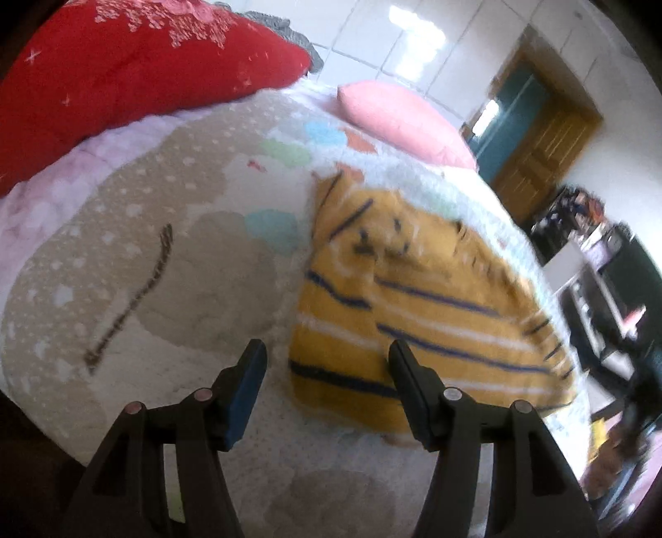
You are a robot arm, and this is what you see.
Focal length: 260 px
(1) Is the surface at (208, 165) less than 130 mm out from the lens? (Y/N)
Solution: N
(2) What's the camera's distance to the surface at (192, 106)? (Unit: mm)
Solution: 307 mm
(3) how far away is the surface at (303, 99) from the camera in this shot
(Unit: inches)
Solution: 24.9 in
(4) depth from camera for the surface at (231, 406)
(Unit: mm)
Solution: 69 mm
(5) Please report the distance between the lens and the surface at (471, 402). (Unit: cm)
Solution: 6.6 cm
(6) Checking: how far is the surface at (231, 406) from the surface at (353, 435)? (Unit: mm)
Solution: 91 mm
